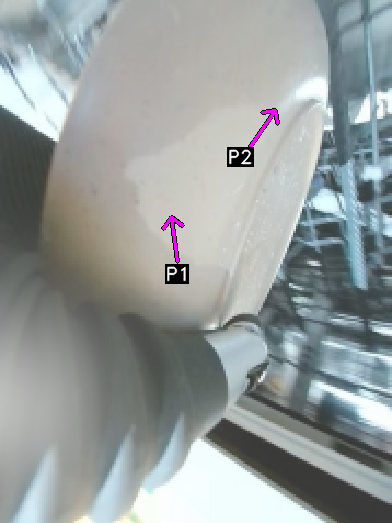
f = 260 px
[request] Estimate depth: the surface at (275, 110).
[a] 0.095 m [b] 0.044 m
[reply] [a] 0.095 m
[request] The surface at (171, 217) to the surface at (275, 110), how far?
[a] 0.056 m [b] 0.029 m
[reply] [a] 0.056 m
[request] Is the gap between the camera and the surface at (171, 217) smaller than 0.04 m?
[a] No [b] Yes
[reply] [a] No
